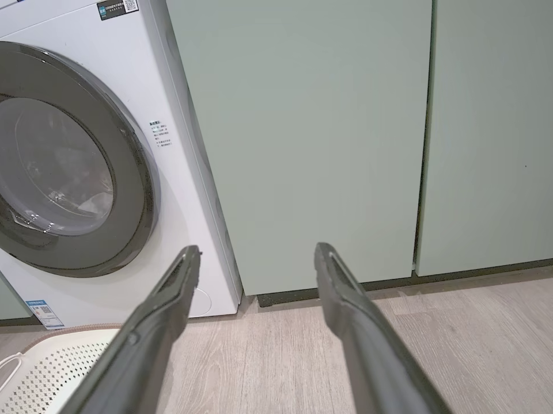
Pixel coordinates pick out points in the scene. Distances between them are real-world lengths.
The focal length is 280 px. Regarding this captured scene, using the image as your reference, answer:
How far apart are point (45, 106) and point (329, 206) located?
23.55 inches

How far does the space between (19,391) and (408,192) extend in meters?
0.923

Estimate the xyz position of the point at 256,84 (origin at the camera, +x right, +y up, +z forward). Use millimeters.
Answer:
(-36, 214, 490)

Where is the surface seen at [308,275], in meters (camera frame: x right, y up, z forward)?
(0.078, -0.168, 0.694)

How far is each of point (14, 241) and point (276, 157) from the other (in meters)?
0.636

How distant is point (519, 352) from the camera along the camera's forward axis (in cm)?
58.0

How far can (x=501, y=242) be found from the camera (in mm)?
667

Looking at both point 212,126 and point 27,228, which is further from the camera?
point 27,228

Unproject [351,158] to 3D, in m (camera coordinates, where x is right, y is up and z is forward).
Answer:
(0.146, 0.093, 0.560)

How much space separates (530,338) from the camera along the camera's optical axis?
60.1 centimetres

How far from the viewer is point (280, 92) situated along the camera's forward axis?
49.7cm

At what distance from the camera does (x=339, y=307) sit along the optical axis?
79mm

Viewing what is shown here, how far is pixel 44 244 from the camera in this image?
610mm

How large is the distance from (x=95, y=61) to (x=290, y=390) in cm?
71.9

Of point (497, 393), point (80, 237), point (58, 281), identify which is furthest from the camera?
point (58, 281)

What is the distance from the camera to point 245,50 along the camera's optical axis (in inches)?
18.30

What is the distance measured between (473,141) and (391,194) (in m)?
0.175

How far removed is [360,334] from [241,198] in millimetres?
529

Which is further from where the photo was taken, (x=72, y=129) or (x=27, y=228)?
(x=27, y=228)

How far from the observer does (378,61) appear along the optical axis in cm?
48.5

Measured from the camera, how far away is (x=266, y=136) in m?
0.531

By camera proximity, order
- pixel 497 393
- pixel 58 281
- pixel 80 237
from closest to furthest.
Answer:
pixel 497 393
pixel 80 237
pixel 58 281
